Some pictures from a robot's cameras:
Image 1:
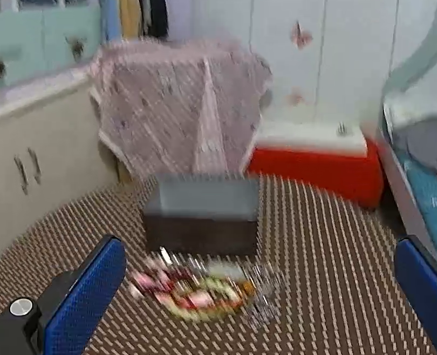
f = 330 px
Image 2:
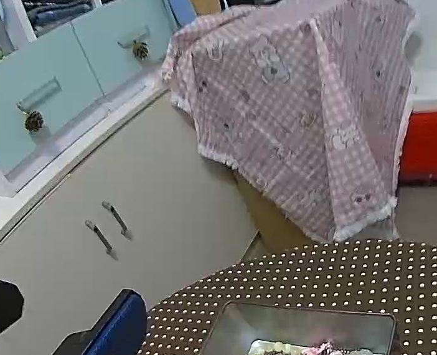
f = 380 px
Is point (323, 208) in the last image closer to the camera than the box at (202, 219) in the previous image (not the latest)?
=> no
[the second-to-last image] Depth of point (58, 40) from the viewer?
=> 1.063 m
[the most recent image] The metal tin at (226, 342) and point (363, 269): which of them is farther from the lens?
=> point (363, 269)
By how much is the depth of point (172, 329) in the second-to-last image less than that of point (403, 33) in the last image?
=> 0.882 m
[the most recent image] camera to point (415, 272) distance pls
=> 0.322 m
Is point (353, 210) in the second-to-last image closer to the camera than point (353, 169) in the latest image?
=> yes
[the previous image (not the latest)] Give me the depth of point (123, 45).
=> 1.274 m
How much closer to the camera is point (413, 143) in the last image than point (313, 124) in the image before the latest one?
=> 0.526 m
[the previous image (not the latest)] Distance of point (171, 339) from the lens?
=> 0.301 m
